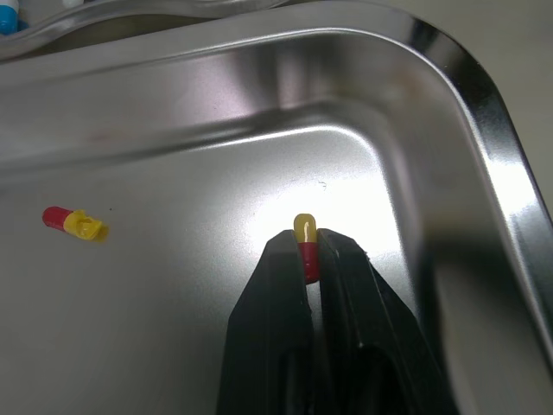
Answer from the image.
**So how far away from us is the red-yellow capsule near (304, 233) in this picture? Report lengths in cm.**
10 cm, roughly.

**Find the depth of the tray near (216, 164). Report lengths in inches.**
5 in from the camera.

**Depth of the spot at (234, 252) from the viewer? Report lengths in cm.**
11 cm, roughly.

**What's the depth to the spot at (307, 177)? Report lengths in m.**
0.11 m or so.

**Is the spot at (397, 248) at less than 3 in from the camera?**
No.

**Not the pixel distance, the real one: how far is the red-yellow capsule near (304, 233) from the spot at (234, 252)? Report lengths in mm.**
~24 mm

